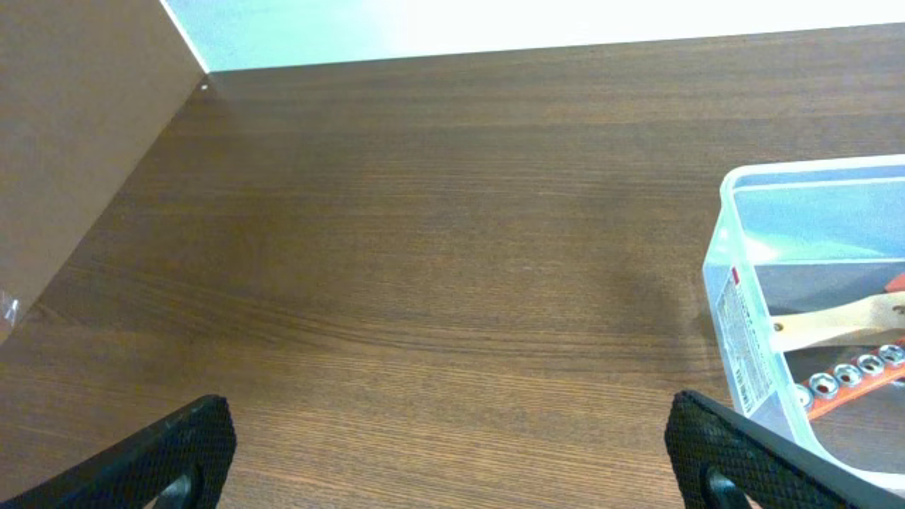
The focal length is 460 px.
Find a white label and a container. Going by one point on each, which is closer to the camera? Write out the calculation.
White label: pixel (745, 358), depth ≈ 27.0 cm
Container: pixel (806, 253), depth ≈ 34.8 cm
Depths: 27.0 < 34.8
Answer: white label
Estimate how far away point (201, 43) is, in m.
0.658
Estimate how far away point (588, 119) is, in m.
0.490
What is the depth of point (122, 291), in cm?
46.5
